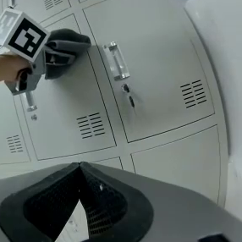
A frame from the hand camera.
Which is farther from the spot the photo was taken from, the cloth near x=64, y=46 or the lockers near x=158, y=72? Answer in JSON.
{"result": "lockers"}
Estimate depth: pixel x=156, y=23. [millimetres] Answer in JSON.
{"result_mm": 310}
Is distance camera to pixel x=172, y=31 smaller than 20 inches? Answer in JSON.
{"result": true}
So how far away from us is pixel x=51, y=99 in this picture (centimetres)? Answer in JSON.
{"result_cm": 32.7}
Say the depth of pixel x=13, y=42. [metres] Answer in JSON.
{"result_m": 0.125}
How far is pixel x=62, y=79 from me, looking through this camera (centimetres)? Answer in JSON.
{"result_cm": 32.0}
